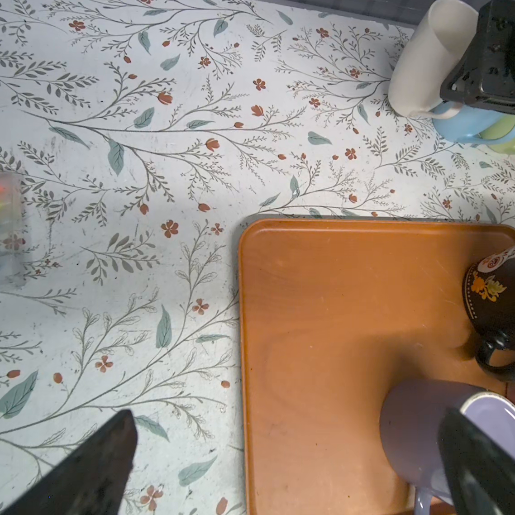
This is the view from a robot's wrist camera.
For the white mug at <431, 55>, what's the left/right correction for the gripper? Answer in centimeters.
right: 16.4 cm
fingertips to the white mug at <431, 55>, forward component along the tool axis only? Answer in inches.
around 12.9 in
